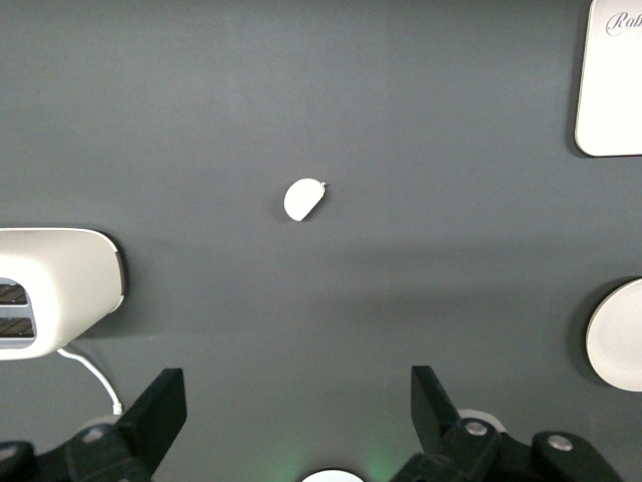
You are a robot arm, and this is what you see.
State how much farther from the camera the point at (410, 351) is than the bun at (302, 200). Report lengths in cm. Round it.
9 centimetres
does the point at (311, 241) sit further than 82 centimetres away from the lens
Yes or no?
No
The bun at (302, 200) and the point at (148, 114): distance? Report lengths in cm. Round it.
25 centimetres
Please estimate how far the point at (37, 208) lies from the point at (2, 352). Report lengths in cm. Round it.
22 centimetres
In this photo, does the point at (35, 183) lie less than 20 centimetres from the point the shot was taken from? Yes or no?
No
